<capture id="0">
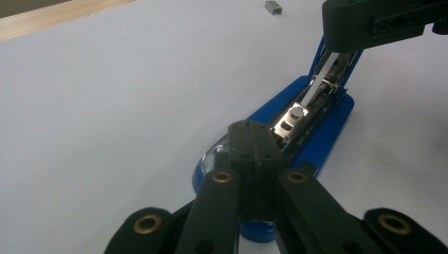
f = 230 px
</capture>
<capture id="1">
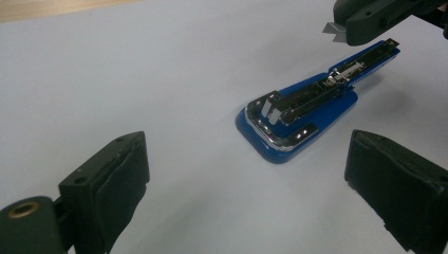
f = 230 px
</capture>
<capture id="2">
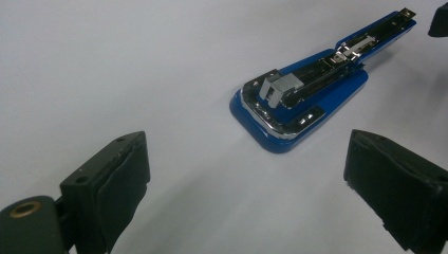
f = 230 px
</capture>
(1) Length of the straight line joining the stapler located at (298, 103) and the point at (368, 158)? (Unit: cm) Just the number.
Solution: 7.9
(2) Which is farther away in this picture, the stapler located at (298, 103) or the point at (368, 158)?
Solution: stapler located at (298, 103)
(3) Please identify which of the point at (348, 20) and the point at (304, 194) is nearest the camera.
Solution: point at (304, 194)
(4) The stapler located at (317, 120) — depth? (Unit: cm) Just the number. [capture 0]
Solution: 14.5
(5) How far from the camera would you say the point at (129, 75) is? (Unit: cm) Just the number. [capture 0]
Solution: 19.0
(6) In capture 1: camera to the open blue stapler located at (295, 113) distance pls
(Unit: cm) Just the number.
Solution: 18.2
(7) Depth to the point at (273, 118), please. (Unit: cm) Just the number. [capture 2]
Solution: 15.4
